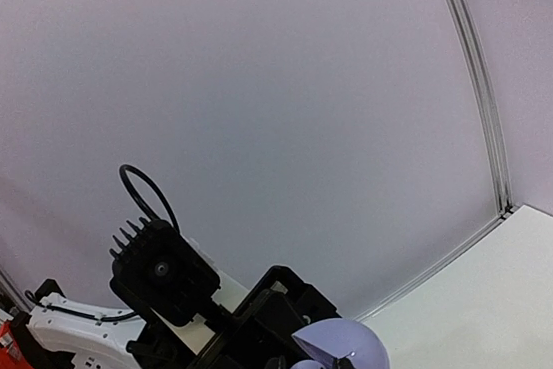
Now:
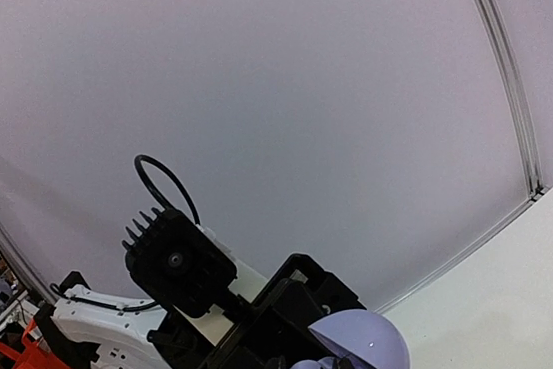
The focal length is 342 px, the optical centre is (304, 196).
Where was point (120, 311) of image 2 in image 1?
[98, 321]
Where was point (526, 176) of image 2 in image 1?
[496, 194]
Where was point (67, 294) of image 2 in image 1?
[43, 302]
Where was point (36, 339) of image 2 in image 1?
[5, 345]
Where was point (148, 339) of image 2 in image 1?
[127, 349]
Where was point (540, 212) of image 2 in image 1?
[509, 230]
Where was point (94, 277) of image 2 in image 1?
[66, 284]
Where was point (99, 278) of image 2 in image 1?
[71, 285]
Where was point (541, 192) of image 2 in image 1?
[510, 210]
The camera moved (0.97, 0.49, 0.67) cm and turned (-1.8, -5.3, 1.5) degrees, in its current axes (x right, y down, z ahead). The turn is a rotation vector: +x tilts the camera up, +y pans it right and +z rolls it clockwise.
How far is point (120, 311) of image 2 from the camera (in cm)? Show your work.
In image 1: (98, 321)
Lens distortion: too large to triangulate
Estimated depth ≈ 33.3 cm
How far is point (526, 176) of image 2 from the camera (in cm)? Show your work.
In image 1: (496, 194)
Lens distortion: too large to triangulate
Estimated depth ≈ 70.9 cm
